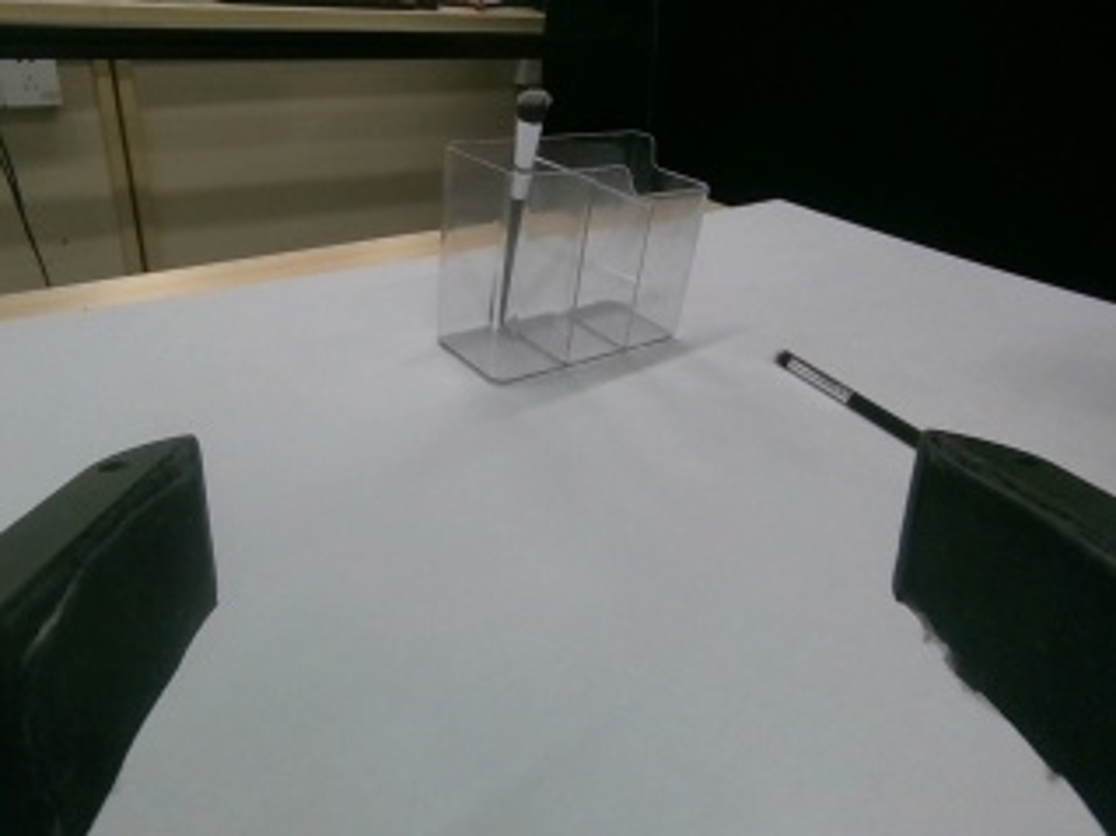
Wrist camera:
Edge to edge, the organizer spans 13cm.
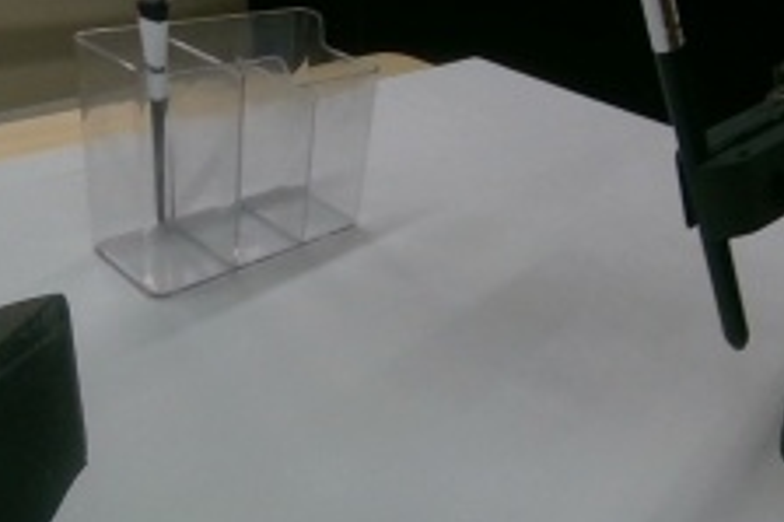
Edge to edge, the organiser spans 13cm.
